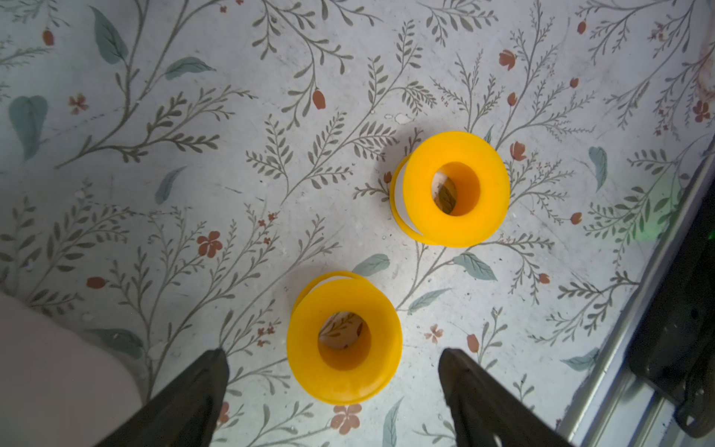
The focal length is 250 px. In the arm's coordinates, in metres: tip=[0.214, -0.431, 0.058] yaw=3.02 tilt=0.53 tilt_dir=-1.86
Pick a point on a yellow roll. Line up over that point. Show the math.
Yellow roll: at (341, 376)
Spot straight below the gripper: (332, 320)
Offset right in the image: about 0.002 m
Offset up in the image: about -0.020 m
Image right, in the arm's axes = (cos(yaw), sin(yaw)) = (cos(3.02), sin(3.02)) = (-0.993, 0.121)
Image up, in the arm's axes = (-sin(yaw), cos(yaw)) = (-0.121, -0.993)
Move = offset right * image right + offset up * image up = 0.002 * (-0.993, 0.121) + (-0.020) * (-0.121, -0.993) = (0.000, 0.020) m
Target = tip + move = (0.214, -0.431) + (0.000, 0.020) = (0.214, -0.411) m
Distance to move = sqrt(0.000^2 + 0.020^2) = 0.02000 m
Lined up before the move (within 0.02 m)? 0.02000 >= 0.02, so no
